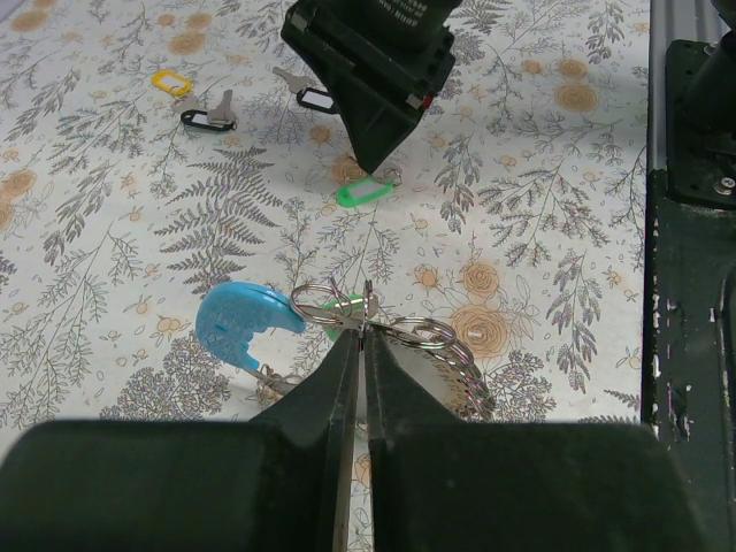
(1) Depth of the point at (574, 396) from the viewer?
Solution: The depth is 28.3 centimeters.
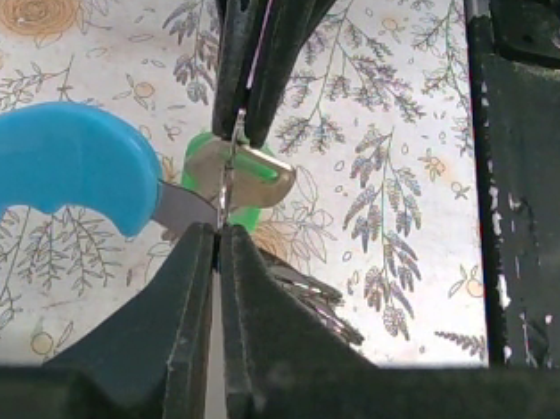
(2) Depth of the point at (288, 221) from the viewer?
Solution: The depth is 30.8 centimeters.
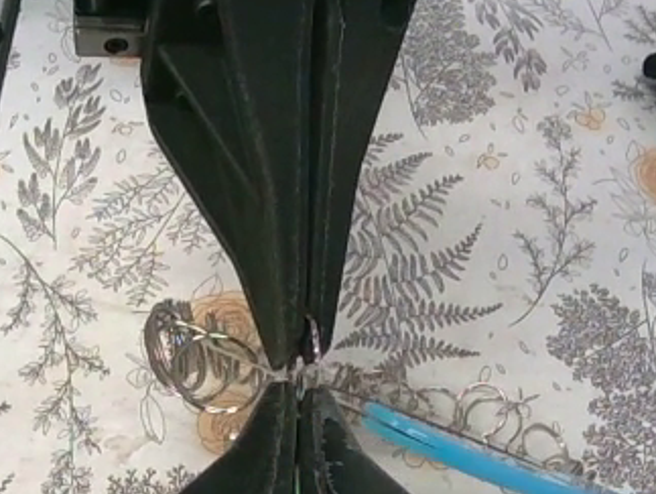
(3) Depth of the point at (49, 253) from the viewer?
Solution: The depth is 33.9 centimeters.
